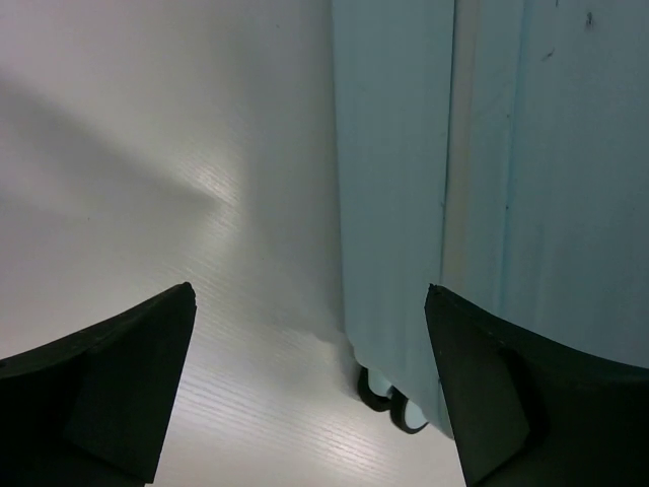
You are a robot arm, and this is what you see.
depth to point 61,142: 0.19 meters
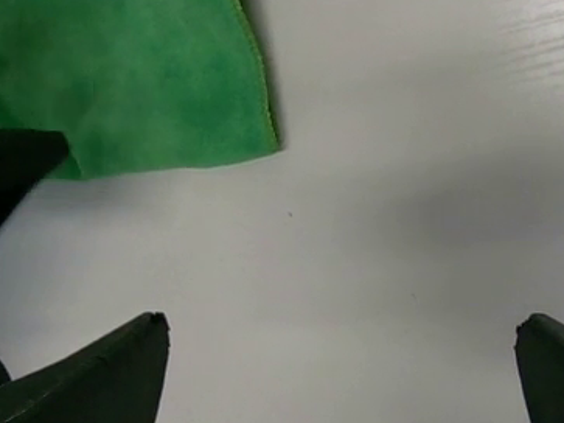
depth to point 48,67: 0.36 meters
